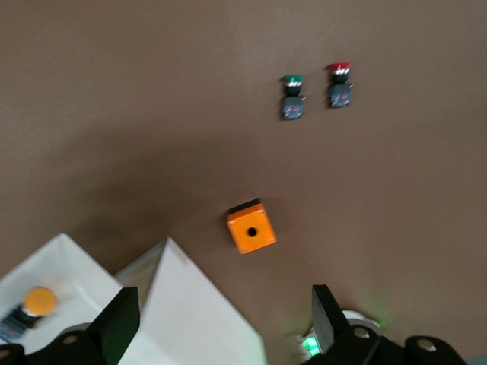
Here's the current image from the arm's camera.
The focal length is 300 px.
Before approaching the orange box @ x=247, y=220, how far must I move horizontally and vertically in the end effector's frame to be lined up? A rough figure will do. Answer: right by 19 millimeters / down by 59 millimeters
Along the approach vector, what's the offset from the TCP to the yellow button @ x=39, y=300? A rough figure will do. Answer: 224 millimeters
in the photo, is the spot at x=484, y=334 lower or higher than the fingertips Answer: lower
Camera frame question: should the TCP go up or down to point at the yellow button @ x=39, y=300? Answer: down
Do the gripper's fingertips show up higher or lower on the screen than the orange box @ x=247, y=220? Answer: lower
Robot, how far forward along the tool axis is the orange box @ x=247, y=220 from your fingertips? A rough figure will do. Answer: 402 millimeters
